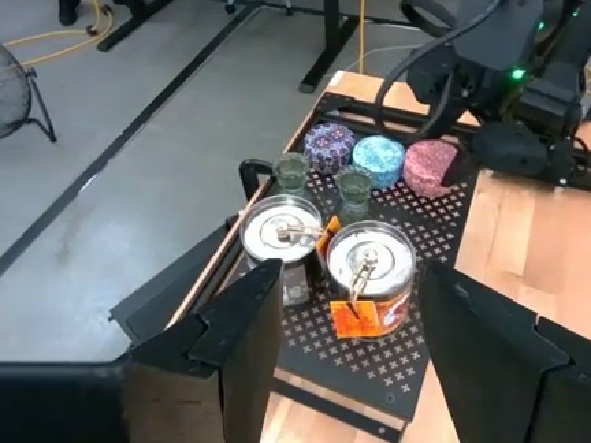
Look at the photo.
Question: In terms of width, is the purple-speckled holder seen at (330, 141) larger than 0.043 meters? Answer yes or no.
Answer: Yes.

Question: Does the blue patterned candle stick holder seen at (379, 153) have a width above 0.03 meters? Answer yes or no.
Answer: Yes.

Question: If the purple-speckled holder seen at (330, 141) had to go to where the blue patterned candle stick holder seen at (379, 153) is, what would the move be in the camera's left/right, up/down and forward/back directions? Give it in m.
Answer: 0.058 meters right / 0.017 meters down / 0.019 meters back.

